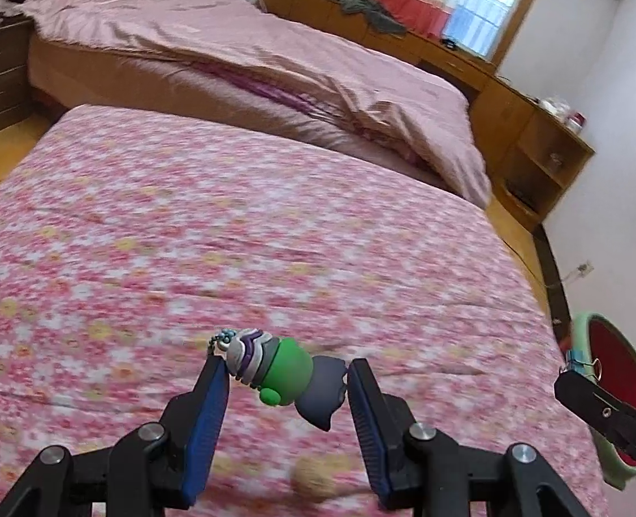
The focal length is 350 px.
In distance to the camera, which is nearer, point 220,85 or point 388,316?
point 388,316

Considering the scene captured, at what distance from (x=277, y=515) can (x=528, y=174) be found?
9.481 ft

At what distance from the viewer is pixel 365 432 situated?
0.288ft

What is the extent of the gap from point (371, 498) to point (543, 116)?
9.293 feet

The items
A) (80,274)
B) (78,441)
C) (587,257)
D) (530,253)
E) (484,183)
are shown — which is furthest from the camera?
(530,253)

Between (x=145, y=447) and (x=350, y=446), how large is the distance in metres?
0.131

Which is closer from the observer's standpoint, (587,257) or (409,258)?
(409,258)

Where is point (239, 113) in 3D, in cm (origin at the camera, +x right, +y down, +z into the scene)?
(-19.4, -37.1, 81.9)

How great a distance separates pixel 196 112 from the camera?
848 millimetres

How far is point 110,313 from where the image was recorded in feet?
0.557

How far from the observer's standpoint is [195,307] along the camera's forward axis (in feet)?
0.637

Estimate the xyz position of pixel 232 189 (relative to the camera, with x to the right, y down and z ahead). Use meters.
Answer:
(-0.074, -0.061, 0.293)

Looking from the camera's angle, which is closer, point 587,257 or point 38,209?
point 38,209

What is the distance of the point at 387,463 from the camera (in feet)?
0.229

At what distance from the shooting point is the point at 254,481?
137 mm

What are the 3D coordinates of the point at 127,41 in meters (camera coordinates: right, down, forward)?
(-0.609, -0.736, 0.860)

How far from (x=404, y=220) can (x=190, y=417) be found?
0.317m

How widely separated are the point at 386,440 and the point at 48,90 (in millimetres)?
1633

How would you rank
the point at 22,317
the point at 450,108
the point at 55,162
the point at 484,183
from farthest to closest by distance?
the point at 450,108 → the point at 484,183 → the point at 55,162 → the point at 22,317

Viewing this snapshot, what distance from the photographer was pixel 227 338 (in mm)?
114

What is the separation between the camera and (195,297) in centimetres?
19.9

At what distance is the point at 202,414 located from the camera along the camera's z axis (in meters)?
0.082

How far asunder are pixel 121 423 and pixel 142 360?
37mm
